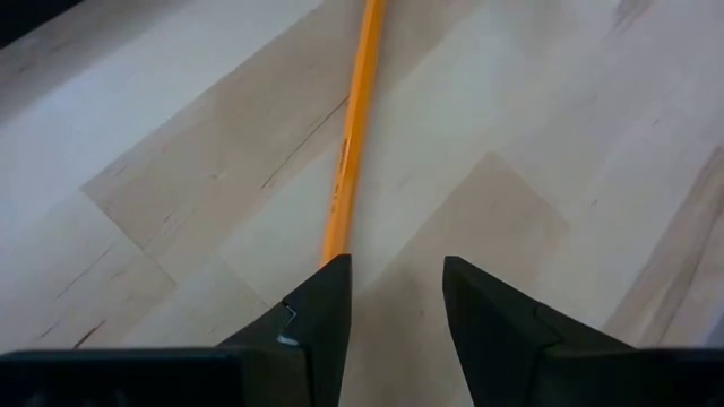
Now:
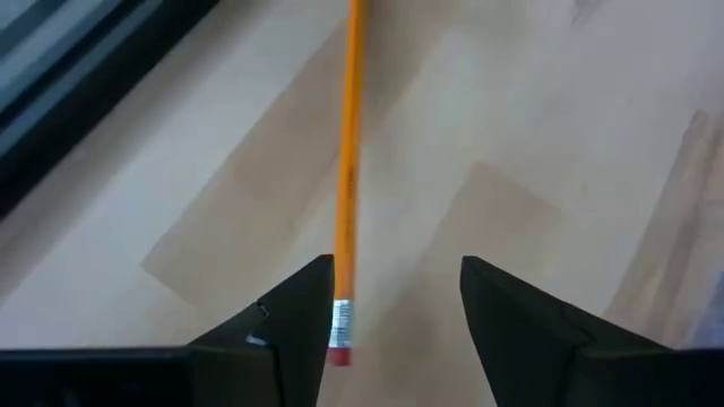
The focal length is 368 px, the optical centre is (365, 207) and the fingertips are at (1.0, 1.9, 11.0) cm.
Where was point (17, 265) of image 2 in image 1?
out of view
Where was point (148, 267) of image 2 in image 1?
[93, 193]
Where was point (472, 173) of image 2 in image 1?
[478, 164]
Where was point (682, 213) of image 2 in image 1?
[688, 245]
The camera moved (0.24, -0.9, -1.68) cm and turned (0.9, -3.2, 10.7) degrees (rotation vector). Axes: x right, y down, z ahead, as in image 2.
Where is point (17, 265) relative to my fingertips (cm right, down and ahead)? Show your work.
Same point in image 1: out of view, so can't triangulate
Estimated depth ~ 13.3 cm
Right of the camera = (x - centre x) * depth / focal length = (17 - 365) * 13.3 / 368 = -12.6 cm
Down from the camera = (y - centre y) * depth / focal length = (265 - 207) * 13.3 / 368 = 2.1 cm
Offset = (right, down, depth) - fingertips = (-12.6, 2.1, 13.3) - (1.0, 1.9, 11.0) = (-13.6, 0.2, 2.3) cm
Would the fingertips close on that exact spot? no
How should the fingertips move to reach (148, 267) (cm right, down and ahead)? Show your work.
Same point in image 1: (93, 193)
Lens distortion: small
Without the rotation = (93, 193) rotated by (-0.9, 3.2, -10.7) degrees = (126, 246)
Disparity in x = 126 - 148 = -22 px
Pixels from centre = 126 - 365 = -239 px
Depth = (focal length * move right - pixels from centre * move ahead) / disparity = (368 * 0.24 - (-239) * (-1.68)) / (-22) = (88.32 - 401.52) / (-22) = -313.2 / (-22) = 14.2 cm
Right of the camera = (x - centre x) * depth / focal length = (148 - 365) * 14.2 / 368 = -8.4 cm
Down from the camera = (y - centre y) * depth / focal length = (267 - 207) * 14.2 / 368 = 2.3 cm
Offset = (right, down, depth) - fingertips = (-8.4, 2.3, 14.2) - (1.0, 1.9, 11.0) = (-9.4, 0.4, 3.2) cm
Would the fingertips close on that exact spot? no
